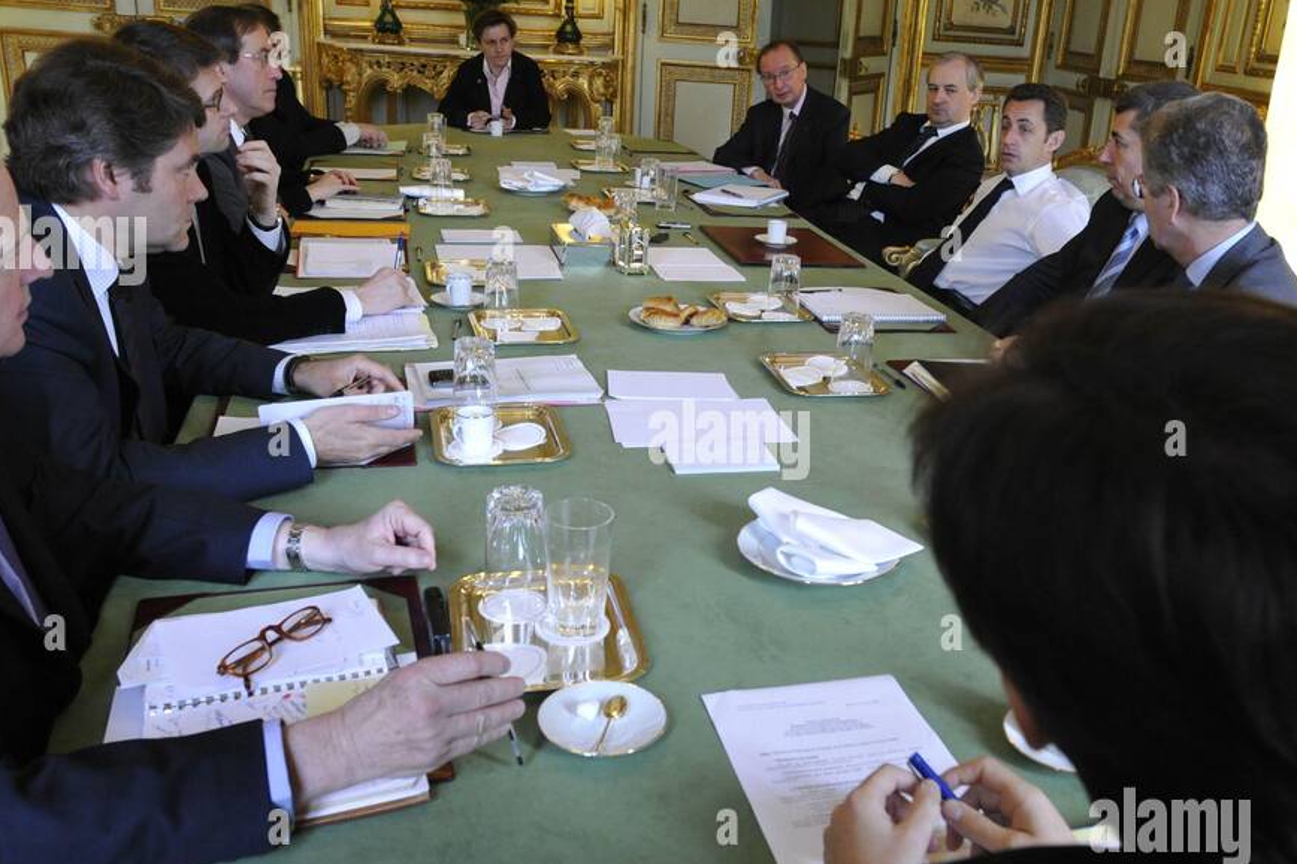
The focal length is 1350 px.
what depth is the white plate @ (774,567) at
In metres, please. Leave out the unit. 1.519
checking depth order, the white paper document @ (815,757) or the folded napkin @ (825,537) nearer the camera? white paper document
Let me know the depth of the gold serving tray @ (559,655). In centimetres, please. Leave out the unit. 132.8
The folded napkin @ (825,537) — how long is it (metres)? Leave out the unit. 0.203
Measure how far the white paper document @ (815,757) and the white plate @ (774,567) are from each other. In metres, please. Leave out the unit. 0.341
